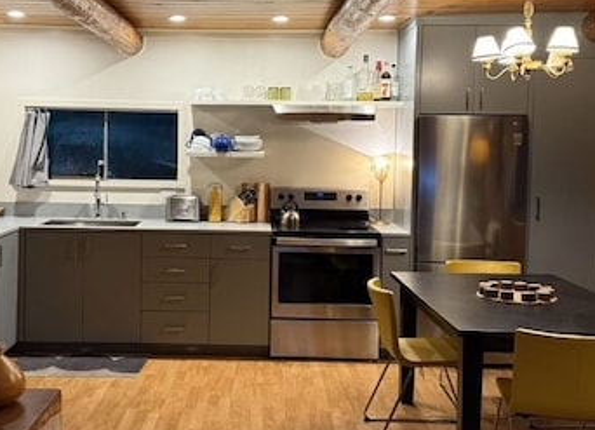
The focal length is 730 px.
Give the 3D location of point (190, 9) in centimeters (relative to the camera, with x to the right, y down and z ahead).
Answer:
(-73, -140, 483)

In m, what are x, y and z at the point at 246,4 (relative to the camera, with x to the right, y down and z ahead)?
(-0.33, -1.36, 4.63)

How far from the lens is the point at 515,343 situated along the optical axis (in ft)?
9.92

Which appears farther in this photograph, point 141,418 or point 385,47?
point 385,47

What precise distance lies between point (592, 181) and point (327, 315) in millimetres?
2074

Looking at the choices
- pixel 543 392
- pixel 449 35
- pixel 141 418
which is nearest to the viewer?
pixel 543 392

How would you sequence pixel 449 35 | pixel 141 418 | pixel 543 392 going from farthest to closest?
pixel 449 35 > pixel 141 418 > pixel 543 392

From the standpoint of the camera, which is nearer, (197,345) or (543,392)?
(543,392)

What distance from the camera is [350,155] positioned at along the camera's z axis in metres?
5.90

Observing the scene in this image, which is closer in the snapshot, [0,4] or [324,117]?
[0,4]

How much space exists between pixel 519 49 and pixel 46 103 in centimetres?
378

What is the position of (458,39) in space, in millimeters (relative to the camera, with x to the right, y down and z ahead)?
(1114, -1227, 5103)

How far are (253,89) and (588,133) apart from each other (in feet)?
8.08

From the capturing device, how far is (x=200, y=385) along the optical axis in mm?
4690

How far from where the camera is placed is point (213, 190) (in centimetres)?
574

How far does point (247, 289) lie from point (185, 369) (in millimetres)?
708

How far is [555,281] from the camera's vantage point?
4.28 meters

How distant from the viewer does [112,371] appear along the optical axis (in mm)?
4881

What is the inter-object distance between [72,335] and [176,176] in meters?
1.49

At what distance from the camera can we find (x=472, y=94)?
5131mm

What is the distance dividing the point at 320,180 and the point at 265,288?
1124 millimetres

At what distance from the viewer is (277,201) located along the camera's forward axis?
231 inches

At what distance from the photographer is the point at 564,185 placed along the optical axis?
5252 millimetres
